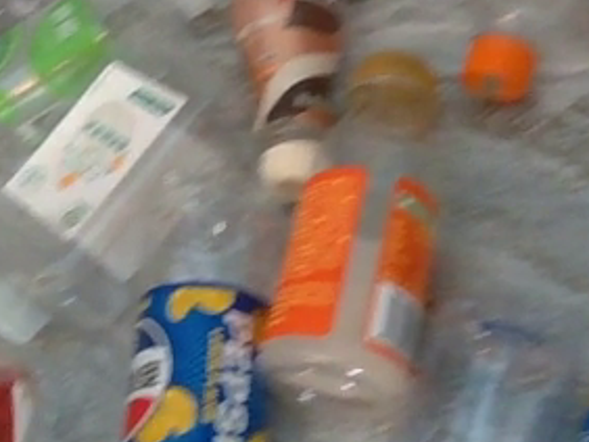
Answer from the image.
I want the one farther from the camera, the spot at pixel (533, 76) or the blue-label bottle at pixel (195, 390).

the spot at pixel (533, 76)

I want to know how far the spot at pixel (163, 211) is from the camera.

0.424 m

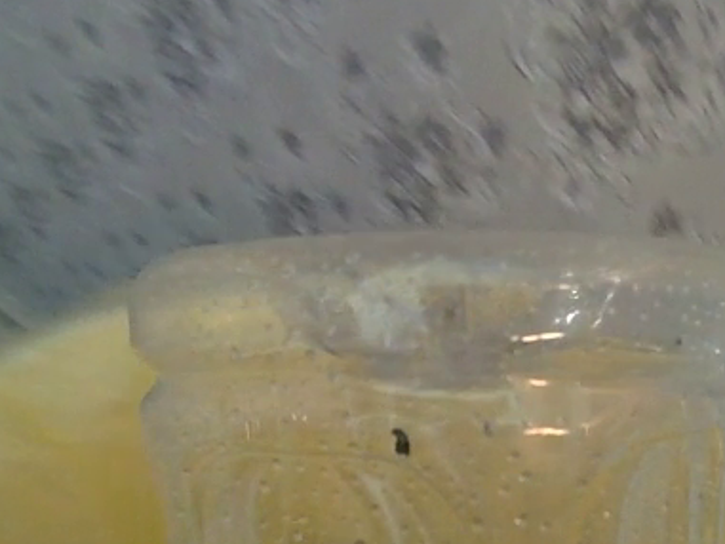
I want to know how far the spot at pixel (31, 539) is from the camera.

0.216 m

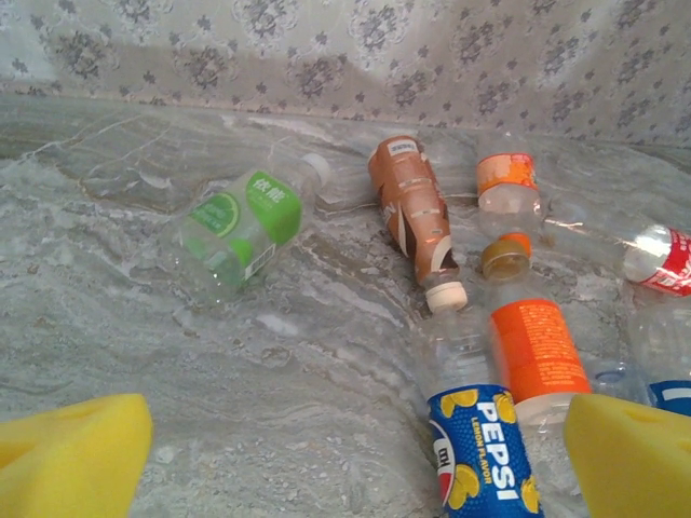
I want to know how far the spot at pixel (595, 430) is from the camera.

0.082 m

